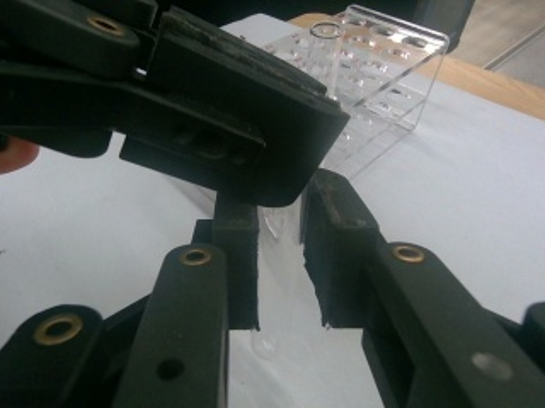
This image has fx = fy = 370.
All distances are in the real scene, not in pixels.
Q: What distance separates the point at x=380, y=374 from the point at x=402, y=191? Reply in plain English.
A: I'd say 19.0cm.
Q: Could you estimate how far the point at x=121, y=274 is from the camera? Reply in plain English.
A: 19.6cm.
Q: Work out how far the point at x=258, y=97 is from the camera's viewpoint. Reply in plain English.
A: Maybe 8.3cm.
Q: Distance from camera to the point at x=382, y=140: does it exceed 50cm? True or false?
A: False.
